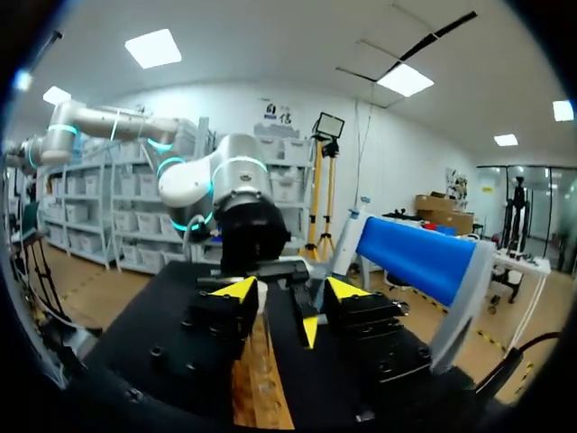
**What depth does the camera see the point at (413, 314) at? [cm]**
The depth is 138 centimetres.

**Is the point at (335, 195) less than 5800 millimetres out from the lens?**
Yep.

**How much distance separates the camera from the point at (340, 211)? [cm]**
258 centimetres.

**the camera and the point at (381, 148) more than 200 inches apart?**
Nope.

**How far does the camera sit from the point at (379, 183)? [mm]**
It's about 2703 millimetres away.

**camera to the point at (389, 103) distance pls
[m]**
It's roughly 2.44 metres from the lens.

